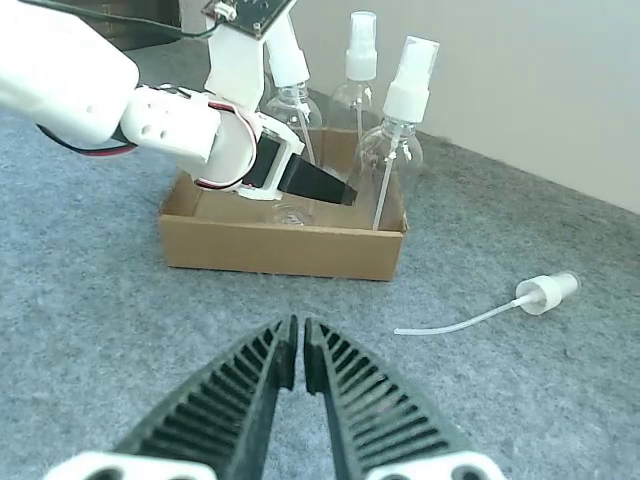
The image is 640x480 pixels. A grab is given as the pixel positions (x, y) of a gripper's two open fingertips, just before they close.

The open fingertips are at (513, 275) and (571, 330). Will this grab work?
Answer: Yes

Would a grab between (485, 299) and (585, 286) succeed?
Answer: Yes

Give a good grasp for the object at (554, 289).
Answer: [[494, 292], [592, 308]]

